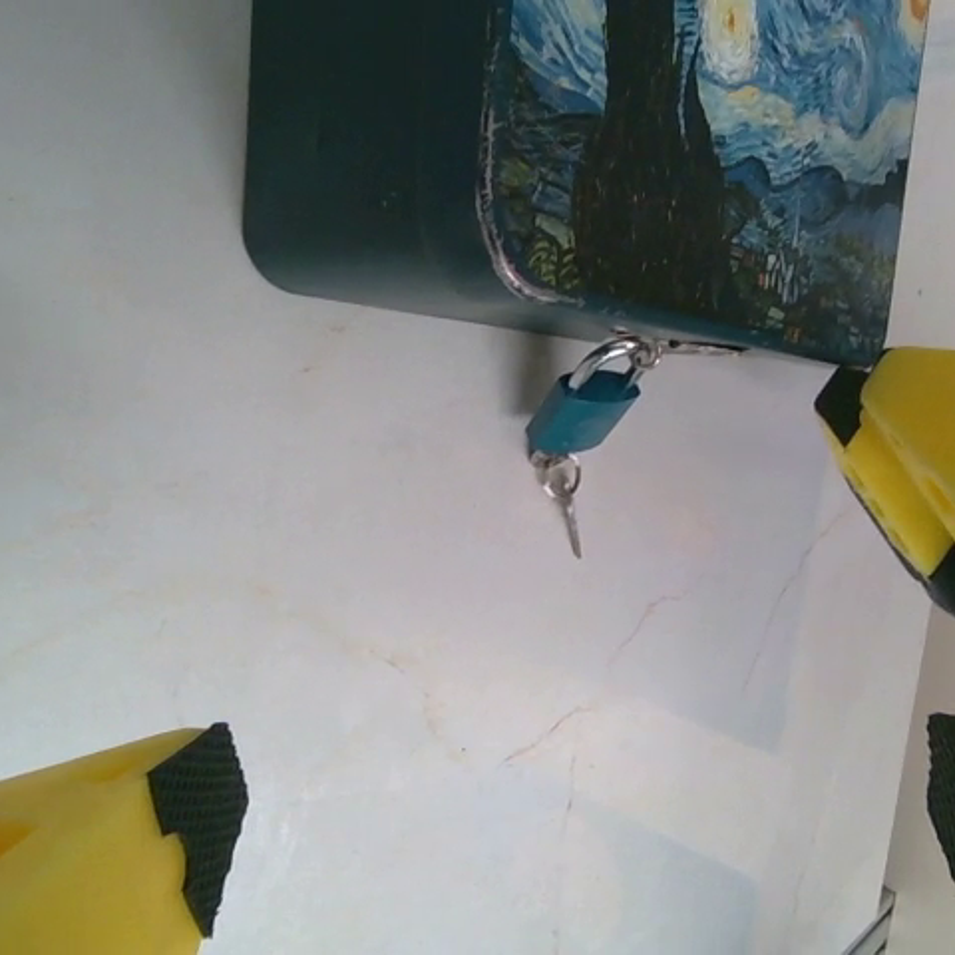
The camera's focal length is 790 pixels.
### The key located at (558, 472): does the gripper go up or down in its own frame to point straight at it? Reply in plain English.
You'd move down.

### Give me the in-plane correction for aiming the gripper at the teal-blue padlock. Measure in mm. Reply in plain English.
It needs 3mm right and 2mm up.

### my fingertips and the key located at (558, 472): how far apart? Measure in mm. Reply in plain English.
The gap is 154mm.

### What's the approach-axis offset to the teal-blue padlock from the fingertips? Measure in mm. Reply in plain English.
It's 124mm.

